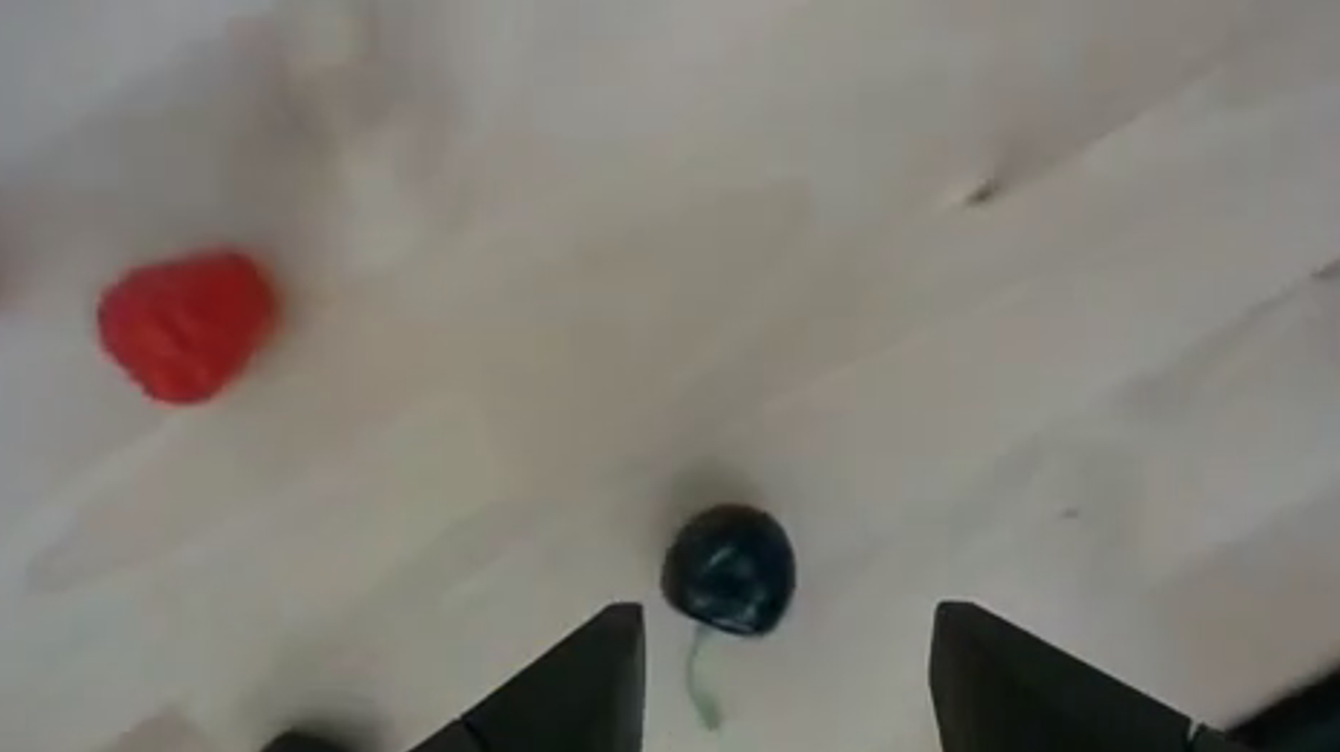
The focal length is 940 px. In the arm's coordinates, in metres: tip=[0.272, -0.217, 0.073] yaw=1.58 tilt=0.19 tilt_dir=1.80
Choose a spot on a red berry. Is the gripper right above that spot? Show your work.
Red berry: pixel (185, 324)
Going straight down, the gripper lands at: (657, 451)
Error right in the image ≈ -0.083 m
Error up in the image ≈ 0.029 m
Image right, in the arm's axes = (cos(yaw), sin(yaw)) = (cos(1.58), sin(1.58)) = (-0.009, 1.000)
Image up, in the arm's axes = (-sin(yaw), cos(yaw)) = (-1.000, -0.009)
Move = error right × image right + error up × image up = -0.083 × (-0.009, 1.000) + 0.029 × (-1.000, -0.009) = (-0.028, -0.083) m
New position = tip + move = (0.272, -0.217) + (-0.028, -0.083) = (0.244, -0.300) m
Length of the move = √((-0.028)² + (-0.083)²) = 0.088 m
Lined up (within 0.02 m)? 0.088 ≥ 0.02, so no
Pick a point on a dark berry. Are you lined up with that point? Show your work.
Dark berry: pixel (730, 571)
Going straight down, the gripper lands at: (657, 451)
Error right in the image ≈ 0.013 m
Error up in the image ≈ -0.022 m
Image right, in the arm's axes = (cos(yaw), sin(yaw)) = (cos(1.58), sin(1.58)) = (-0.009, 1.000)
Image up, in the arm's axes = (-sin(yaw), cos(yaw)) = (-1.000, -0.009)
Move = error right × image right + error up × image up = 0.013 × (-0.009, 1.000) + (-0.022) × (-1.000, -0.009) = (0.022, 0.013) m
New position = tip + move = (0.272, -0.217) + (0.022, 0.013) = (0.294, -0.204) m
Length of the move = √(0.022² + 0.013²) = 0.026 m
Lined up (within 0.02 m)? 0.026 ≥ 0.02, so no
